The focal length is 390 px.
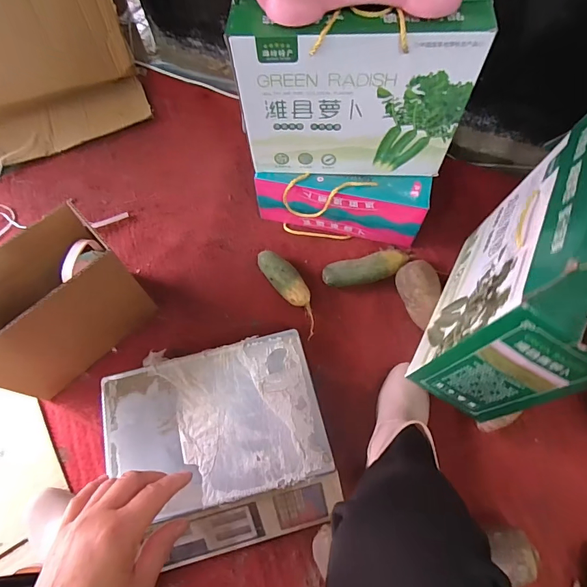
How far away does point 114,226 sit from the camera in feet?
2.964

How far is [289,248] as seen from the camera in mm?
850

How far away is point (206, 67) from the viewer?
1082mm

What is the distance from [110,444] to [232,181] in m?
0.613

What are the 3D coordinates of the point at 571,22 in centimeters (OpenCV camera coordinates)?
(62.3, -60.8, 87.9)

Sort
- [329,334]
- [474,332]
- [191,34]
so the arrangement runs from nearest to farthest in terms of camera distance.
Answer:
[474,332] → [329,334] → [191,34]

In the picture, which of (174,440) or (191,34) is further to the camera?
(191,34)

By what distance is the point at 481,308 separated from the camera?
1.629 feet

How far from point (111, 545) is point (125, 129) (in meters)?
1.014

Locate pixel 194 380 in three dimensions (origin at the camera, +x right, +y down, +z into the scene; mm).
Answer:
(-161, 142, 640)

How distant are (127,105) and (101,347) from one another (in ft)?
2.141

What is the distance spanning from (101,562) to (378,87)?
636 millimetres

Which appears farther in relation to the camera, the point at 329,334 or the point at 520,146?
the point at 520,146

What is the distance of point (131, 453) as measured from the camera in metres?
0.595

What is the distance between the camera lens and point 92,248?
0.660m

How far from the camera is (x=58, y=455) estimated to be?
68.4 centimetres

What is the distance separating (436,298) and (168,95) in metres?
0.879

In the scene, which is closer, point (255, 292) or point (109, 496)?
point (109, 496)

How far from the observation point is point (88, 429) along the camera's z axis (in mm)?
709

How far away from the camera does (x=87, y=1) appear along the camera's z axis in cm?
86.9

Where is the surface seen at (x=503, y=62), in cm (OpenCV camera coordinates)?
(55.1, -60.6, 102.9)

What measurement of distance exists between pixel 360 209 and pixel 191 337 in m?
0.419

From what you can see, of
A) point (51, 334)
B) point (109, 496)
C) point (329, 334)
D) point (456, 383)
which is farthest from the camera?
point (329, 334)
